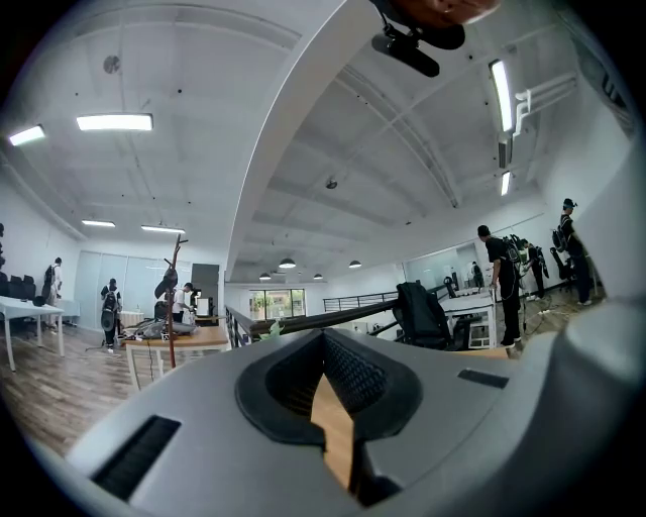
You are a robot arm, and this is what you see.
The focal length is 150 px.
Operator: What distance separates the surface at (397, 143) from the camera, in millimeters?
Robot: Approx. 2189 millimeters.
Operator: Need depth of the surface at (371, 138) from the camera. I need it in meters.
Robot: Approx. 2.072 meters.
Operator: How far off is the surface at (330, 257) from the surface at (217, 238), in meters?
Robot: Approx. 4.673 meters.
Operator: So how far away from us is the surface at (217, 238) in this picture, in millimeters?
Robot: Approx. 4617 millimeters.
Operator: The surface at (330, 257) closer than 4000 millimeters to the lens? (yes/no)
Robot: No.
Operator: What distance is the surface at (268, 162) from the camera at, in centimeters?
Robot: Approx. 100.3 centimeters.
